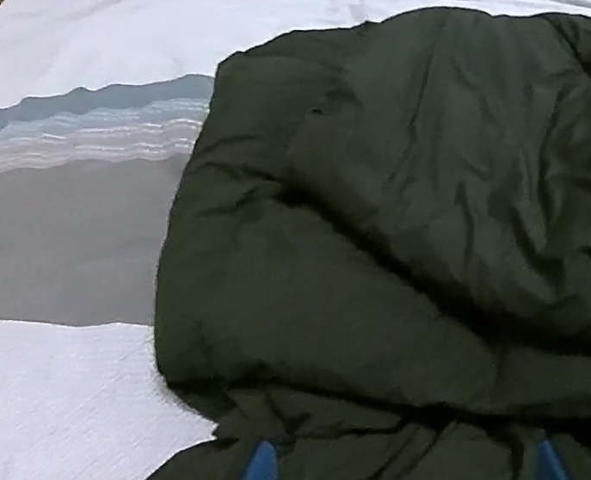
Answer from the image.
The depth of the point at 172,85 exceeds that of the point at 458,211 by 0.263 m.
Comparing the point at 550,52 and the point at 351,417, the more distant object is the point at 550,52.
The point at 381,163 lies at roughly 0.240 m from the camera.
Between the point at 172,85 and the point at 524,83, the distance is 0.330 m.
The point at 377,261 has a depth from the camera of 0.230 m.
